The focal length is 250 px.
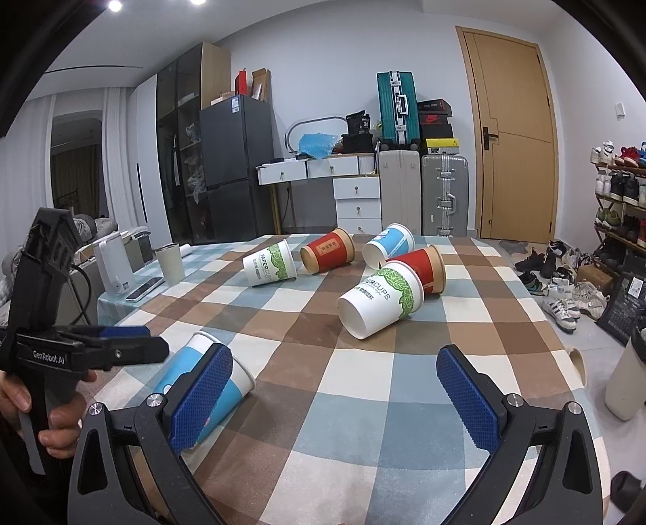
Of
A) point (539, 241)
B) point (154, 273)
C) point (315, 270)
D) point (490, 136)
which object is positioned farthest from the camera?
point (539, 241)

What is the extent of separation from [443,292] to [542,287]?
132.5 cm

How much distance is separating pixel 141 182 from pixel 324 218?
2356 mm

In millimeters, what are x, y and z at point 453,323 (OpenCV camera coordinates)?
(150, 56, 284)

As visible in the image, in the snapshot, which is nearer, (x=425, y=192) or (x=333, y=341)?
(x=333, y=341)

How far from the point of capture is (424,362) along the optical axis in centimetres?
23.2

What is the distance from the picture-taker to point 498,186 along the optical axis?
1820 millimetres

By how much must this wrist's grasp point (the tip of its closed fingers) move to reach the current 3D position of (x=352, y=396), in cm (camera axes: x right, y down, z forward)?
(1.5, 6.8, 7.5)

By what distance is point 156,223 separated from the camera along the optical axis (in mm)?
2398

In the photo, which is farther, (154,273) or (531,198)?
(531,198)

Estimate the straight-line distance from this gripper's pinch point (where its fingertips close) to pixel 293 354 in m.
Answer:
0.15

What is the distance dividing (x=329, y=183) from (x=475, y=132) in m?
1.48

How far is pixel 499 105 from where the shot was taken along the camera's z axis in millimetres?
1463

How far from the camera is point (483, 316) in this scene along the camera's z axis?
0.29 meters

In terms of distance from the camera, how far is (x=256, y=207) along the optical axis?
2.02 metres

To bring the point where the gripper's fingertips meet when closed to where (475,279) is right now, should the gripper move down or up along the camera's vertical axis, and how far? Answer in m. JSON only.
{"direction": "up", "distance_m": 0.037}

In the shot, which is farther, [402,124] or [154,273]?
[402,124]

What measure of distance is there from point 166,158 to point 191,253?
1.95m

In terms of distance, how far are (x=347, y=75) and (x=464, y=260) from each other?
2235mm

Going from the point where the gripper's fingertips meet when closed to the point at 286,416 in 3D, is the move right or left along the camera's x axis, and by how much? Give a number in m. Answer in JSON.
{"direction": "left", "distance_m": 0.042}

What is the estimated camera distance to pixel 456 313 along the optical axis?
303 millimetres

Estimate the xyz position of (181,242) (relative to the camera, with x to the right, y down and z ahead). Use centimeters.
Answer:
(-181.9, -43.6, 252.4)

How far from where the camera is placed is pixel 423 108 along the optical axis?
59.61 inches

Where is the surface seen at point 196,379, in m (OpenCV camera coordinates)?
(-0.052, 0.038, 0.078)

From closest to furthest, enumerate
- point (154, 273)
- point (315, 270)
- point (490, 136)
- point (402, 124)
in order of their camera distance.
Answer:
point (315, 270), point (154, 273), point (402, 124), point (490, 136)

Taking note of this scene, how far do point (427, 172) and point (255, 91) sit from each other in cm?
191.2

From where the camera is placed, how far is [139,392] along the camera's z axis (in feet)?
0.65
